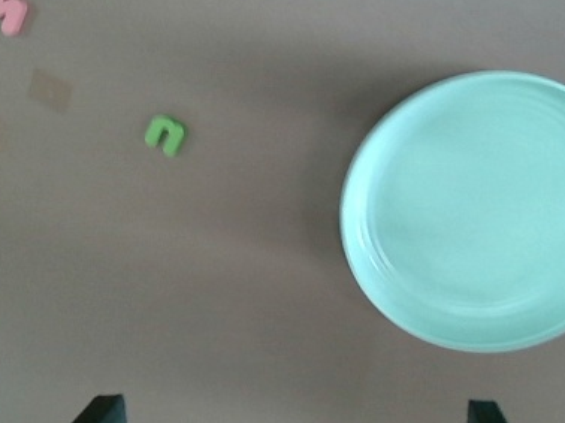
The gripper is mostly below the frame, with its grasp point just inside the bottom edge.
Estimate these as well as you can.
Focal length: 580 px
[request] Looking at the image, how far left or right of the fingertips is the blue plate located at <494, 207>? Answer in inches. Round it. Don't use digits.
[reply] five inches right
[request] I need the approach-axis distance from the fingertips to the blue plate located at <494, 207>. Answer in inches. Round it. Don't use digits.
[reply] nine inches
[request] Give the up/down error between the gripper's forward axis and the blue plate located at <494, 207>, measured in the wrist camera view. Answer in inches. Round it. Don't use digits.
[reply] one inch up
